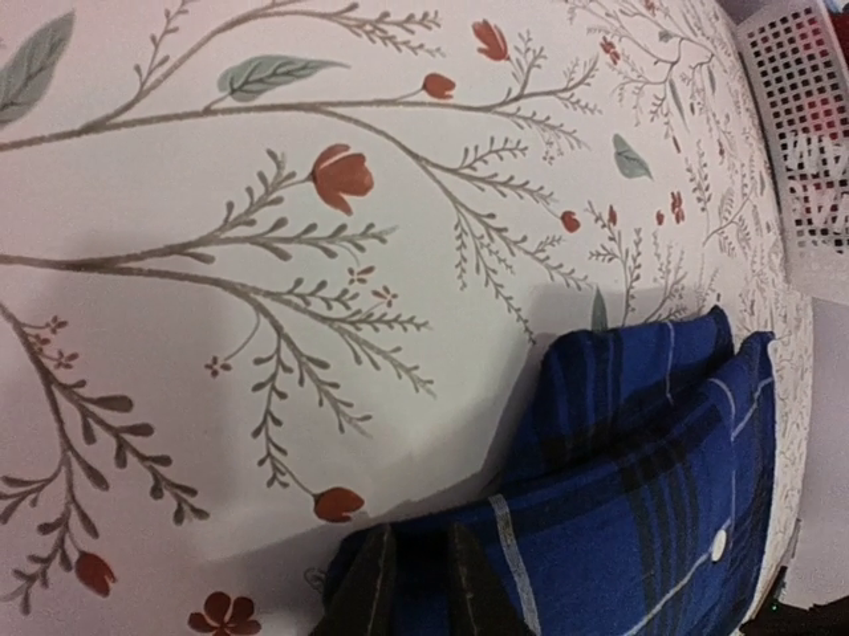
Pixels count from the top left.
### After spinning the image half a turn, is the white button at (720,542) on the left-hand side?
yes

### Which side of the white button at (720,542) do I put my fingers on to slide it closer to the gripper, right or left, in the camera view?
right

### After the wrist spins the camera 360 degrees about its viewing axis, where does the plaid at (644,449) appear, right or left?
right

